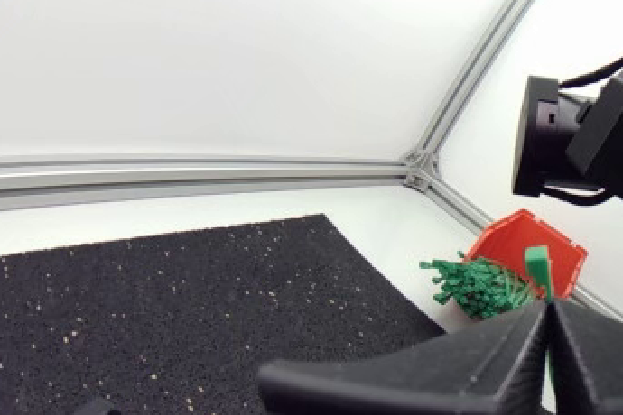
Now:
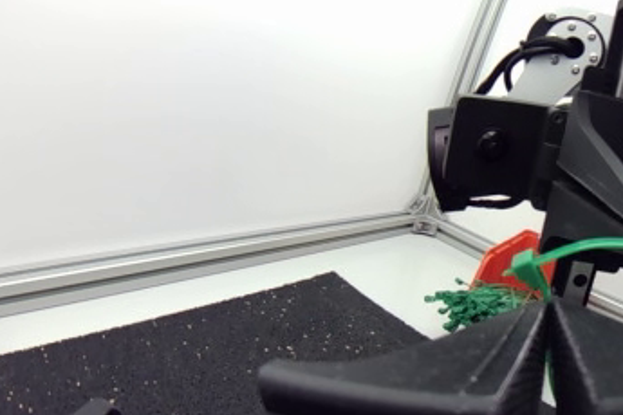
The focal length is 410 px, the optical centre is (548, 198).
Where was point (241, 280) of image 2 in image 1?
[224, 207]
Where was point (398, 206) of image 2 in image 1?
[393, 155]
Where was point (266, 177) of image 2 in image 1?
[272, 101]
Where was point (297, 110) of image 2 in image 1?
[320, 38]
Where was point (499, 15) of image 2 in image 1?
out of view
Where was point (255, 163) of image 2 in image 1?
[264, 84]
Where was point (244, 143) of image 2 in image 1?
[258, 61]
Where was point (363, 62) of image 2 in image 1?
[398, 2]
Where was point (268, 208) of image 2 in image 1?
[266, 134]
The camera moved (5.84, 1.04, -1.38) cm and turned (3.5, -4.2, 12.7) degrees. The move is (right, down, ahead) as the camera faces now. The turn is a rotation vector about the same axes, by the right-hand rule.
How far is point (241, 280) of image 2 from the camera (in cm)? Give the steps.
Same point in image 1: (224, 207)
Lens distortion: too large to triangulate
Estimated depth: about 44.2 cm
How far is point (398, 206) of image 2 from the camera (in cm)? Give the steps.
Same point in image 1: (393, 155)
Lens distortion: too large to triangulate
Estimated depth: about 86.4 cm
